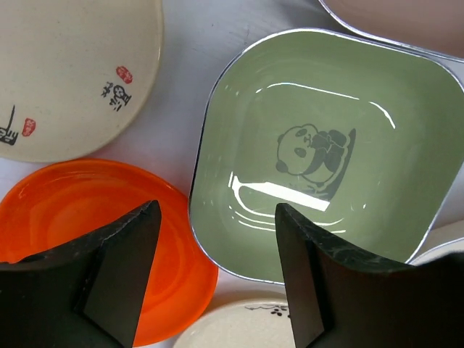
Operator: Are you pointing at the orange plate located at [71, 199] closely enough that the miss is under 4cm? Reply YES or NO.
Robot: NO
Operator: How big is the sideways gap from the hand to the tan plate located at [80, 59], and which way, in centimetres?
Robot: The lateral shift required before the jaws line up with the tan plate located at [80, 59] is 7.7cm to the left.
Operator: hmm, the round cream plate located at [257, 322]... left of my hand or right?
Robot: Compared with the jaws, the round cream plate located at [257, 322] is off to the right.
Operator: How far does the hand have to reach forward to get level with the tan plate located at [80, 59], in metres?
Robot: The along-axis distance from the fingertips to the tan plate located at [80, 59] works out to 0.068m.
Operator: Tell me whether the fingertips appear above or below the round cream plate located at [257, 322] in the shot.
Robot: The fingertips appear above the round cream plate located at [257, 322] in the shot.
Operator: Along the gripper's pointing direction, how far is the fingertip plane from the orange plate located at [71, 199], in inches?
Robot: Projected onto the approach axis, the distance from the fingertips to the orange plate located at [71, 199] comes to 0.9in.
